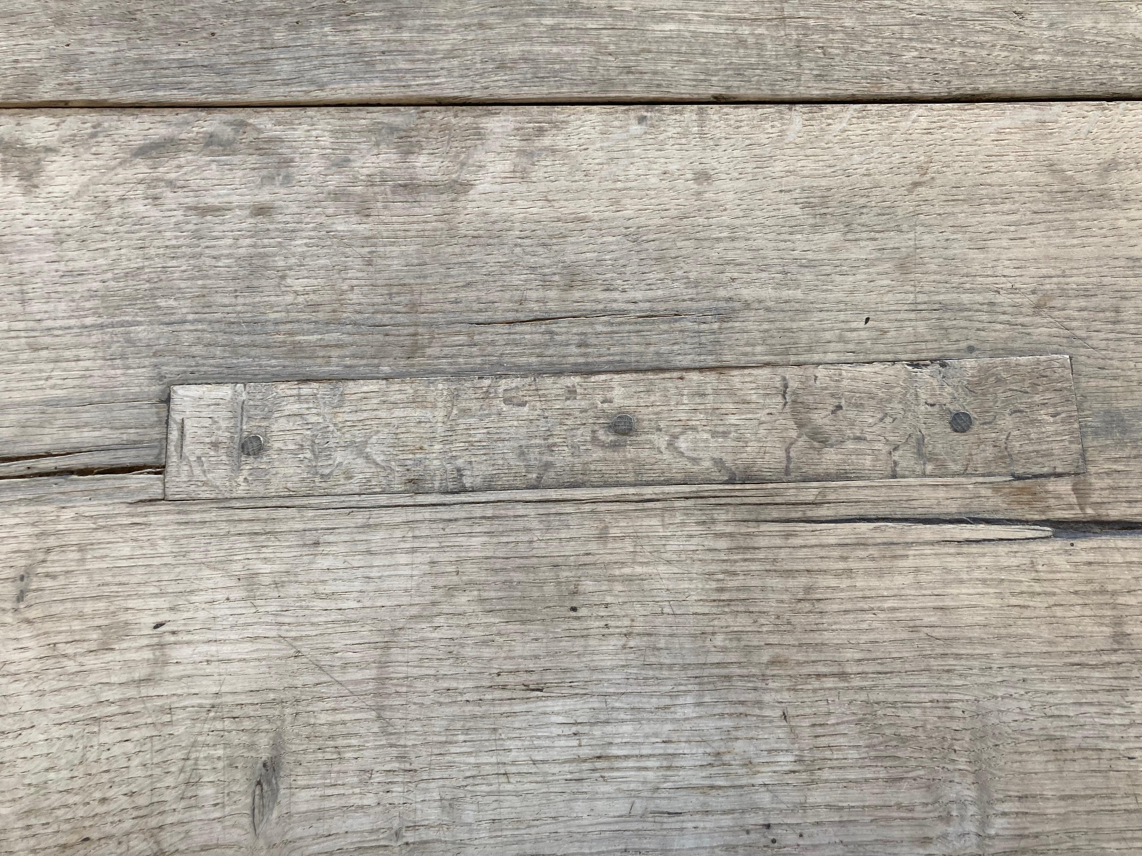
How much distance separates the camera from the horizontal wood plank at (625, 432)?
29.5 cm
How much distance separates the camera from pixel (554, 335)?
30.3 cm
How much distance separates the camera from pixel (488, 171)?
31.3 cm
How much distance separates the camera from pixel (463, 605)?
28.5 cm
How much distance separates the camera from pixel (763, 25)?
32.6 cm
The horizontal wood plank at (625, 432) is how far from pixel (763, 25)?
17.2 cm
